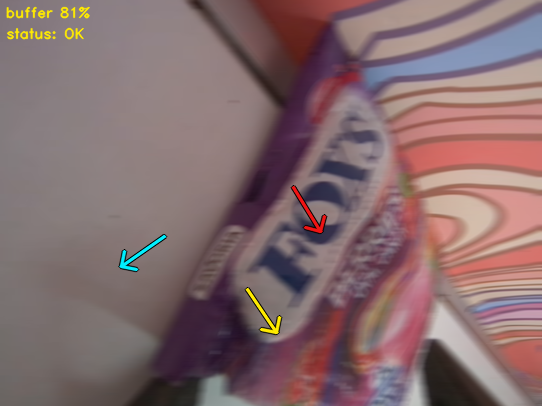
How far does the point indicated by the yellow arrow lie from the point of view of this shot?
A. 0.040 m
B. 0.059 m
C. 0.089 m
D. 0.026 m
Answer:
C
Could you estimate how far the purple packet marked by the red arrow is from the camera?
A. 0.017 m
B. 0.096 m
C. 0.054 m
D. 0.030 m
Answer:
B
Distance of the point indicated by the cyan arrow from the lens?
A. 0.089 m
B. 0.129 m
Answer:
A
